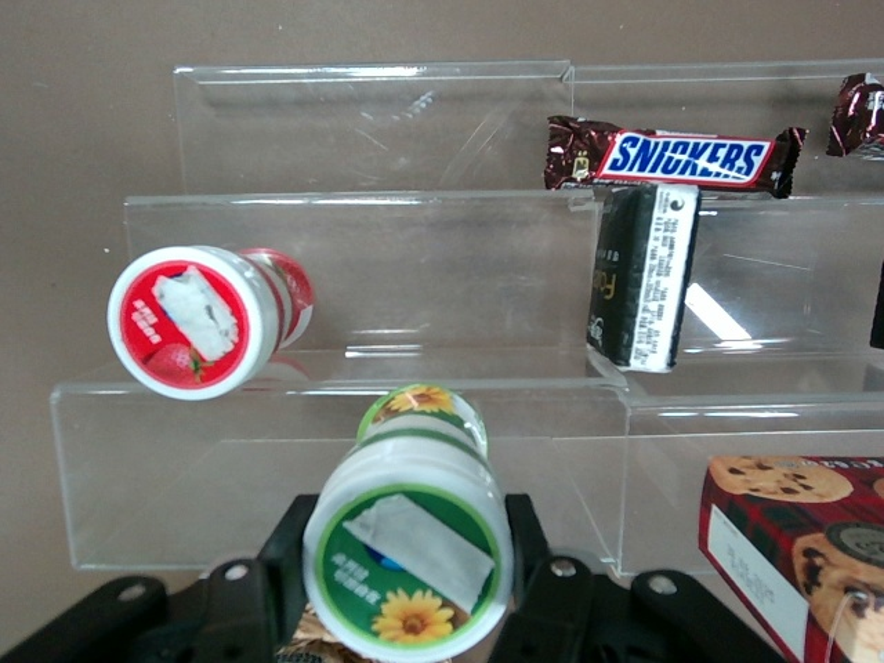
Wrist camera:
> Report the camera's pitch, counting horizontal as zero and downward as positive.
81°
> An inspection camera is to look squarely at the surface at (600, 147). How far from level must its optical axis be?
70°
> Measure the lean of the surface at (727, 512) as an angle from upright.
1°
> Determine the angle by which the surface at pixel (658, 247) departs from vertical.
84°
